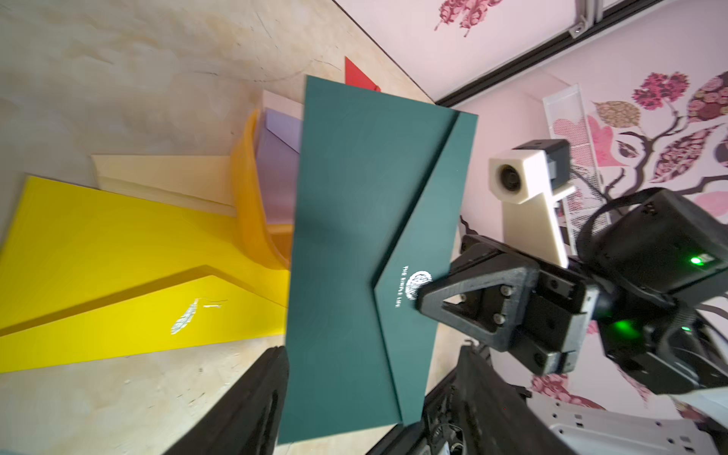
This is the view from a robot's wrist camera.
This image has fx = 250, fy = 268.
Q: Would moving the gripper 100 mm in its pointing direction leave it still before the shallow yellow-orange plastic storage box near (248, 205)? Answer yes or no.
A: Yes
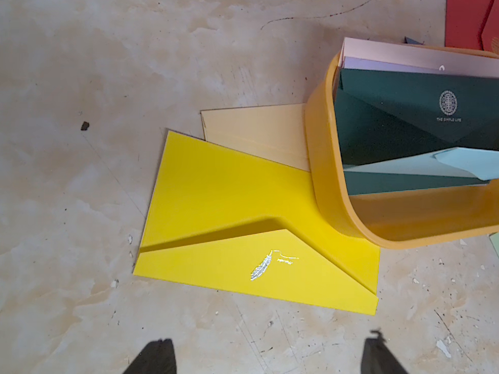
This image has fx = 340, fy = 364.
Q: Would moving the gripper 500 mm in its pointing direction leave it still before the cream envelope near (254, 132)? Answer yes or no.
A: No
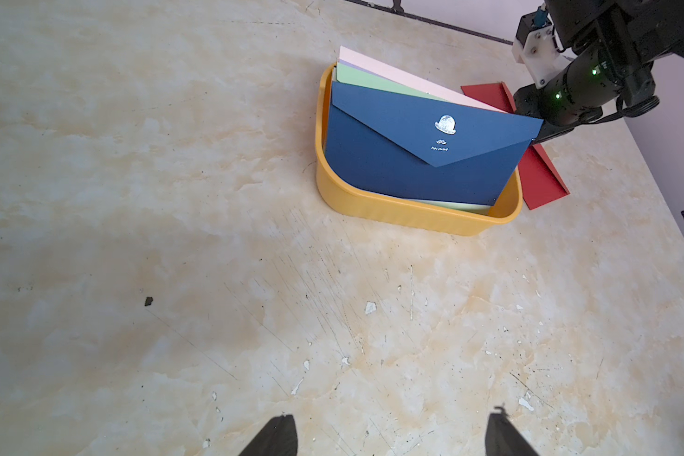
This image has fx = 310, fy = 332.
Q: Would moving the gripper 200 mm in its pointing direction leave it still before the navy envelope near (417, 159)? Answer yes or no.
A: Yes
